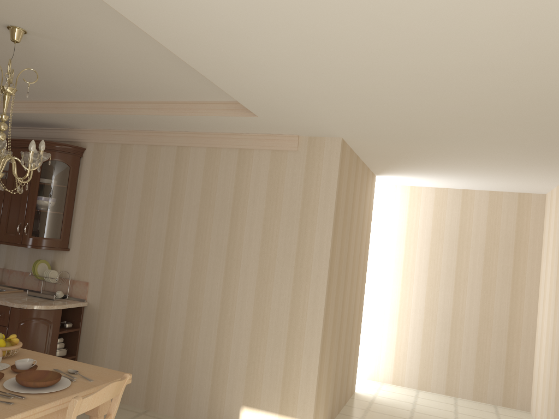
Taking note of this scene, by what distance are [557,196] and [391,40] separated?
3.84 m

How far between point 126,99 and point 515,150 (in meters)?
3.07

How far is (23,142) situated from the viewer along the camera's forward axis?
465 centimetres

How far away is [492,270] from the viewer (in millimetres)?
5760

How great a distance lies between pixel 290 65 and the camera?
247 cm

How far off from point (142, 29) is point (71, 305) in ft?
9.94

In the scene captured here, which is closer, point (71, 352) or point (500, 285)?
point (71, 352)

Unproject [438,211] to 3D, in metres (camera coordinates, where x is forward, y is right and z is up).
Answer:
(6.03, 1.98, -0.02)

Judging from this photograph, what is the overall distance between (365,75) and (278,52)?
0.49 metres

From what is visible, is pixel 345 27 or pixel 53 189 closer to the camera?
pixel 345 27

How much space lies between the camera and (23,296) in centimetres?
452

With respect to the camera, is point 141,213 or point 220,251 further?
point 141,213

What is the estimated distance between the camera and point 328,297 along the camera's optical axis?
12.9 ft

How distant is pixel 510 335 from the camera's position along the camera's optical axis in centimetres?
563

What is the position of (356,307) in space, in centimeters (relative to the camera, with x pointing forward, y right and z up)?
(519, 83, -105)

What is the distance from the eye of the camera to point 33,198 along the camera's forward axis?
180 inches

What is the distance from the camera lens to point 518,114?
9.35 ft

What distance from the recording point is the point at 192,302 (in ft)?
13.9

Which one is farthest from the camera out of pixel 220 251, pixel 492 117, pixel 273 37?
pixel 220 251

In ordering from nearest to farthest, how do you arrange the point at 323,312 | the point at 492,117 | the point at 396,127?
the point at 492,117, the point at 396,127, the point at 323,312

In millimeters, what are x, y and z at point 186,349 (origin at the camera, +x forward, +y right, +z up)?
(4207, -809, -1217)

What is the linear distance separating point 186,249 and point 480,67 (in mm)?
2891

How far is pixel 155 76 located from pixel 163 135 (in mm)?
1301
